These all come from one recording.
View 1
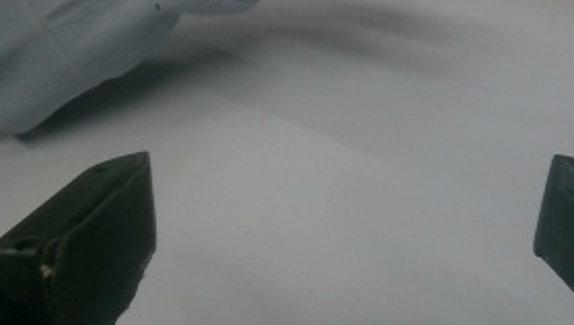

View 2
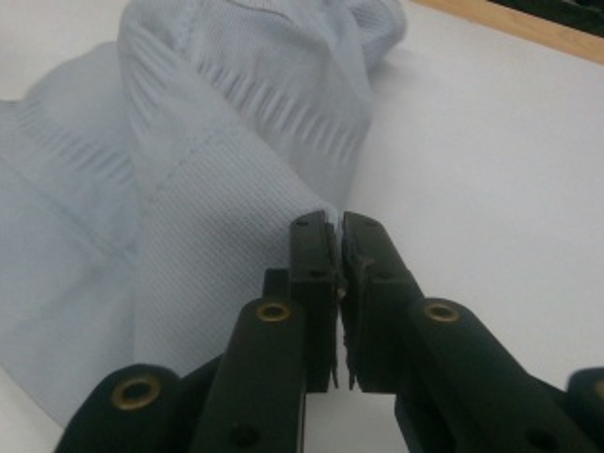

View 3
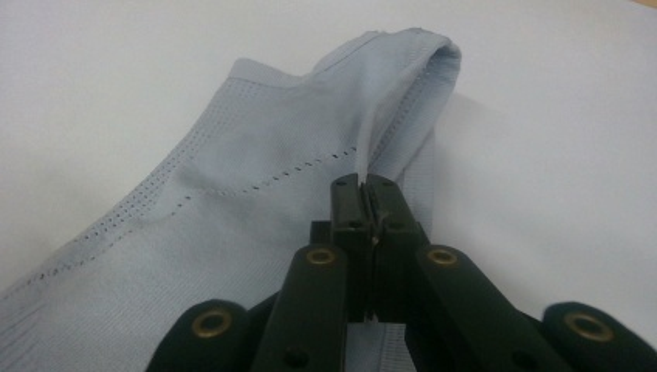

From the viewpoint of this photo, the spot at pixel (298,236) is 15.8 cm away.
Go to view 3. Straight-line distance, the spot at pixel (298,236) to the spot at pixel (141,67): 15.6 cm.
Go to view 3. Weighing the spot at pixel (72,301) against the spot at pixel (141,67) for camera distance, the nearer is the spot at pixel (72,301).
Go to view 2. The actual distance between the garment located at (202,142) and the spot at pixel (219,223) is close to 3.3 cm.
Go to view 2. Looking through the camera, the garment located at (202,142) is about 13.8 cm away.
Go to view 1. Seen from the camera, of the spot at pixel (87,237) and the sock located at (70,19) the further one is the sock located at (70,19).
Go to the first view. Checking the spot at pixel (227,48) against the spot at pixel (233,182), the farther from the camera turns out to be the spot at pixel (227,48).
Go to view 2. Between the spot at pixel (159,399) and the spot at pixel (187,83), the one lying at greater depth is the spot at pixel (187,83).
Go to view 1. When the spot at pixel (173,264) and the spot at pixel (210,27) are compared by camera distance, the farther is the spot at pixel (210,27).
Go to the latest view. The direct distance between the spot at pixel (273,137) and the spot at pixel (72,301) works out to 11.6 cm.
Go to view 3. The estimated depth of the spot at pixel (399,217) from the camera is 8.6 cm.
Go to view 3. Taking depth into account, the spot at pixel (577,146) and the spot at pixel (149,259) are 23.3 cm apart.
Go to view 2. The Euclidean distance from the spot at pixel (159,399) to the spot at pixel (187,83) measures 13.8 cm.
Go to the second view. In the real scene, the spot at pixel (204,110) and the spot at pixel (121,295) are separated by 9.0 cm, point to point.
